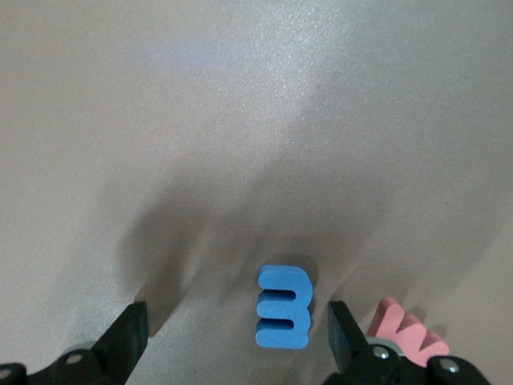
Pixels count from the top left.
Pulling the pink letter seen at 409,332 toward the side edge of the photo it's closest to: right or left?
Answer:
right
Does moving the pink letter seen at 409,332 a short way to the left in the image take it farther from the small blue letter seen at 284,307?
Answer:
no
